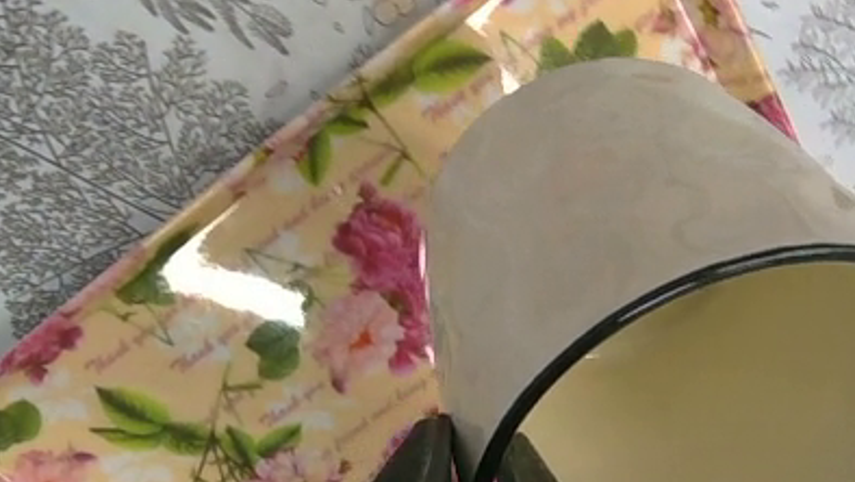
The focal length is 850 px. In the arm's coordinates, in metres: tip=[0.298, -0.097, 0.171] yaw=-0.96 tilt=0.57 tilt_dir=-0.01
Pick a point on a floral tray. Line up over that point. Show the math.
Floral tray: pixel (218, 394)
Where the gripper would land: (320, 222)
Gap right in the picture ≈ -0.039 m
Gap up in the picture ≈ -0.057 m
Picture right, in the arm's axes = (cos(yaw), sin(yaw)) = (cos(-0.96), sin(-0.96)) = (0.574, -0.819)
Picture up, in the arm's axes = (-sin(yaw), cos(yaw)) = (0.819, 0.574)
Move = gap right × picture right + gap up × picture up = -0.039 × (0.574, -0.819) + (-0.057) × (0.819, 0.574) = (-0.069, -0.001) m
Goal = tip + move = (0.298, -0.097) + (-0.069, -0.001) = (0.229, -0.098) m
Length of the move = √((-0.069)² + (-0.001)²) = 0.069 m
Already lined up (within 0.02 m)? 0.069 ≥ 0.02, so no
